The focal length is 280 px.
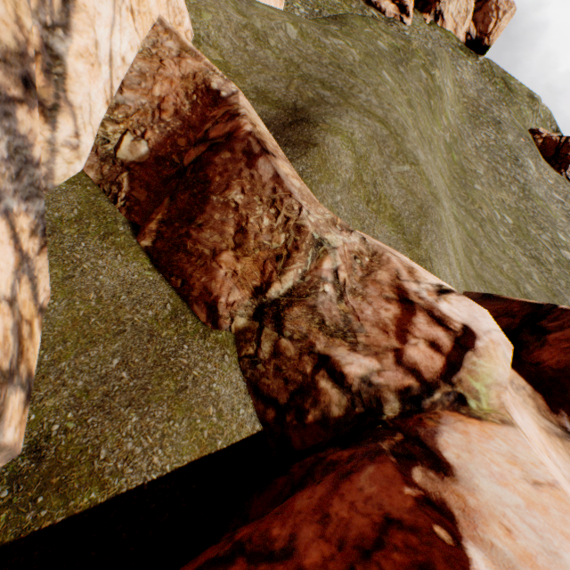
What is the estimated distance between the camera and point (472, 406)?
15.6 ft

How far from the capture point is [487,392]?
4.88 metres

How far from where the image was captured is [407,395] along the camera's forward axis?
4715 millimetres

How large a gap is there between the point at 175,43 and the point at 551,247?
28895mm

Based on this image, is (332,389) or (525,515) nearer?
(525,515)

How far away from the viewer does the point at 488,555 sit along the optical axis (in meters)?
2.48

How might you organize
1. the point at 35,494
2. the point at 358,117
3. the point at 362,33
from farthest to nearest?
the point at 362,33 → the point at 358,117 → the point at 35,494

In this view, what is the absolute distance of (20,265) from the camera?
405cm

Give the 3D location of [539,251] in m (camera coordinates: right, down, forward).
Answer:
(19.06, -2.50, 21.36)

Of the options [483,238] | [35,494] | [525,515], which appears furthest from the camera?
[483,238]

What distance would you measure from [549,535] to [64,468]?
5.38m

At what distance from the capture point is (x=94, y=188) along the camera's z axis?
6.46 metres

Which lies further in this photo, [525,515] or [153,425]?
[153,425]

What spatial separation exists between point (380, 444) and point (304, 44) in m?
18.2

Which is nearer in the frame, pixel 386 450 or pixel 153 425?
pixel 386 450

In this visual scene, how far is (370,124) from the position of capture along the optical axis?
11.2m

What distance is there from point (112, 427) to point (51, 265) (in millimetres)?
3261

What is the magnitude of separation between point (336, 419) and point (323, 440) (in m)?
0.37

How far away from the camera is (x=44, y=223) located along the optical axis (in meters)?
4.58

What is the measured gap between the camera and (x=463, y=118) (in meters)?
32.4

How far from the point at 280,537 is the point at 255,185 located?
558 centimetres

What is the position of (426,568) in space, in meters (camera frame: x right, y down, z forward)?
(1.04, 2.09, 2.10)

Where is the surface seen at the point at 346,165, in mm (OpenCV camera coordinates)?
(1978, -3885, 9242)
